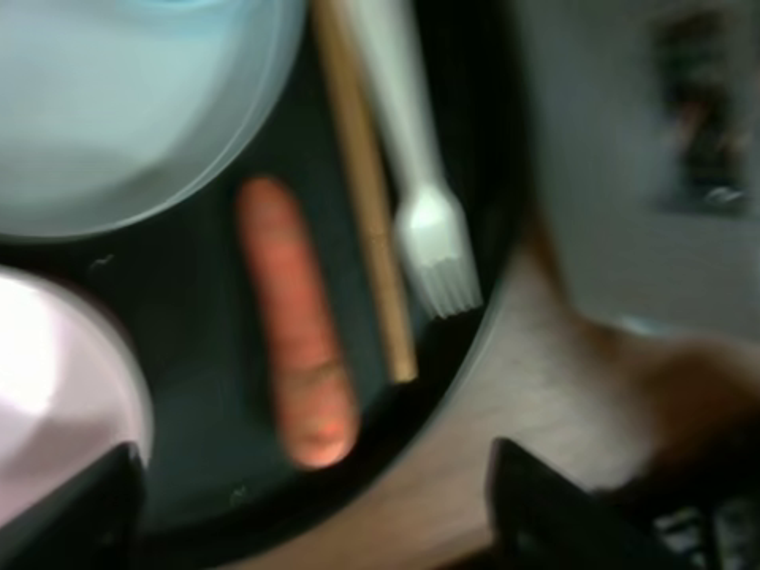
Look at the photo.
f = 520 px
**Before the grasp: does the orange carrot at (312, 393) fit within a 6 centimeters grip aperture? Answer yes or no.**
Yes

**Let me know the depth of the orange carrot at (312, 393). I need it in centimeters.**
21.2 centimeters

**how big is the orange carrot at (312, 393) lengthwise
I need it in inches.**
4.9 inches

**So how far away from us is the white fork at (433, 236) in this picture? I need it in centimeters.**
23.0 centimeters

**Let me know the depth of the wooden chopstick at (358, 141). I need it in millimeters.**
218 millimeters

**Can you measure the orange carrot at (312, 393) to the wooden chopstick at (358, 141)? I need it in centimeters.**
10.7 centimeters

